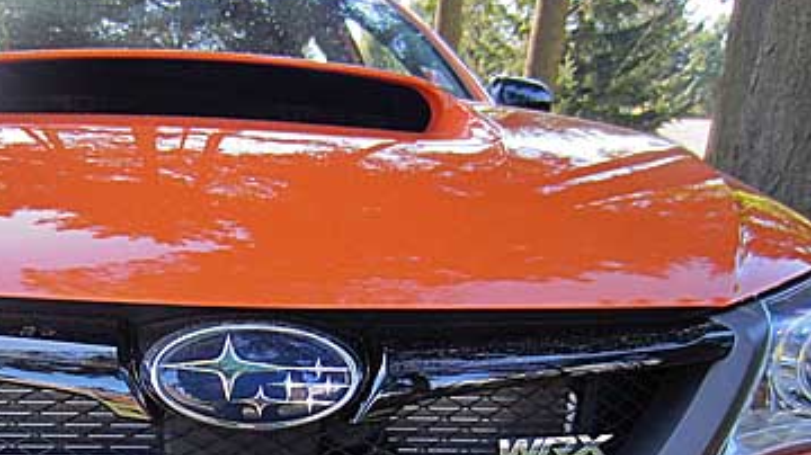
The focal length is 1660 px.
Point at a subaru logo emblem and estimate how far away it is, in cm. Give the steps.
Location: (253, 375)
Opposite edges: (147, 372), (361, 379)
Apparent span = √((361 − 147)² + (379 − 372)²) = 214 px
Actual span ≈ 14.6 cm
Distance = focal length × actual span ÷ apparent span = 1660 × 14.6 ÷ 214 = 113.3 cm
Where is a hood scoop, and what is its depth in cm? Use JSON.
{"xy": [192, 88], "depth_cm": 163.2}
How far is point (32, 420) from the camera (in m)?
1.170
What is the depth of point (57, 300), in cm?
112.4
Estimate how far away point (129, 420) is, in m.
1.153
